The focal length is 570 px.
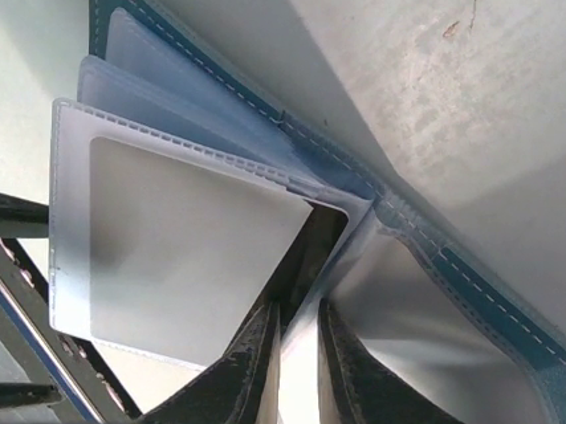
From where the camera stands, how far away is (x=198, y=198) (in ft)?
0.407

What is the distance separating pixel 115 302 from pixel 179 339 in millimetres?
21

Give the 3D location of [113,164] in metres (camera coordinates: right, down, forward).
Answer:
(-0.035, -0.010, 0.121)

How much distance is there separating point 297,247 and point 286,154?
0.072ft

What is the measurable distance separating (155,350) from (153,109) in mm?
79

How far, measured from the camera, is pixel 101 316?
162 millimetres

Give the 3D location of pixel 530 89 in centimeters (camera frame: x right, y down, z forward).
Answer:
(4.0, -2.0, 9.1)

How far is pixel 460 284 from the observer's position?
114mm

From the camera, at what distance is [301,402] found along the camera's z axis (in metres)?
0.170

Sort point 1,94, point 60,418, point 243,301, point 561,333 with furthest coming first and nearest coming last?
point 60,418 > point 1,94 > point 243,301 > point 561,333

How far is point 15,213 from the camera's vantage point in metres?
0.147

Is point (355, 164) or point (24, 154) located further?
point (24, 154)

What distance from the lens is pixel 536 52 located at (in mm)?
88

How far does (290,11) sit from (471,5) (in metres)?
0.037

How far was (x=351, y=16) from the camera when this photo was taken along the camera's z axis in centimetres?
10.7

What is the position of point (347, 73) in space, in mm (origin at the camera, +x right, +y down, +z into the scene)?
(13, -27, 113)

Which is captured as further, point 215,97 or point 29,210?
point 29,210

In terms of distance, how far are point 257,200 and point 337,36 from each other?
0.036 meters

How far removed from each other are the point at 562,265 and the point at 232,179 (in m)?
0.065

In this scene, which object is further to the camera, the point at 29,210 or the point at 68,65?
the point at 68,65

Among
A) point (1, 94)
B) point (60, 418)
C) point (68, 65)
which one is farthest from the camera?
point (60, 418)

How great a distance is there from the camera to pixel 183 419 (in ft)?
0.251

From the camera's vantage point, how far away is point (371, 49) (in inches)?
4.22
